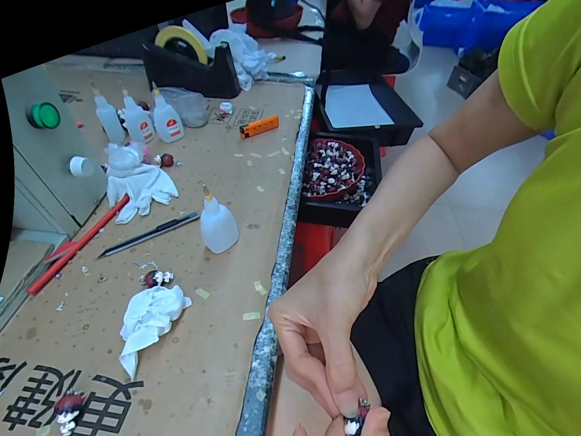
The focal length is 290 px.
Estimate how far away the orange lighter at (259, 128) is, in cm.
54.5
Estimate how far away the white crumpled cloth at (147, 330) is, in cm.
29.5
